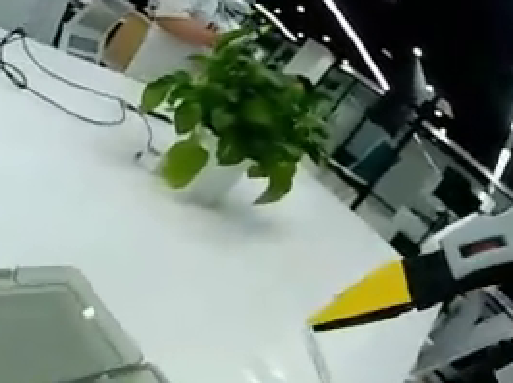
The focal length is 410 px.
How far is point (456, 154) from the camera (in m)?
5.30
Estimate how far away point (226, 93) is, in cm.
65.9
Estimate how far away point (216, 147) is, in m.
0.67
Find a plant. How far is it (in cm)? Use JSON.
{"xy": [261, 114], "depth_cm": 64.7}
